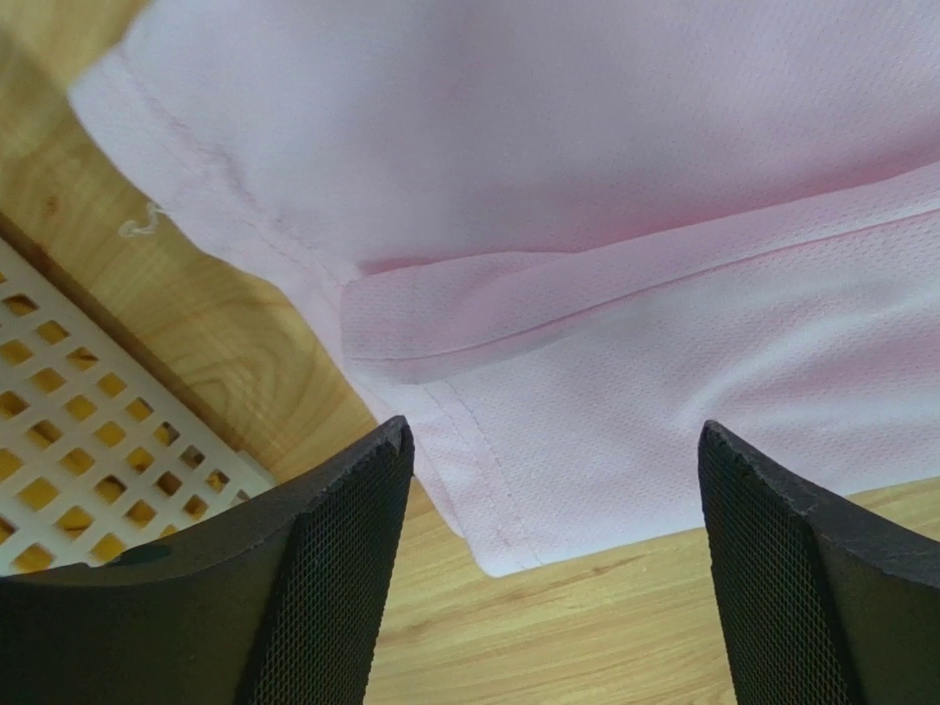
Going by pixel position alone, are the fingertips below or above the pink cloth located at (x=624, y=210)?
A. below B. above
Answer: A
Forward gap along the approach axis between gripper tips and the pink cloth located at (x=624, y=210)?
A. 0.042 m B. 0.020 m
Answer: A
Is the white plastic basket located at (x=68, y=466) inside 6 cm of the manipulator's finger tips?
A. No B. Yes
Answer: A
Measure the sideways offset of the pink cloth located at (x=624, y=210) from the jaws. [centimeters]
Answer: Right 1.6 cm.
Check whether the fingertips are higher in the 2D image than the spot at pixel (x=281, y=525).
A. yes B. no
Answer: A
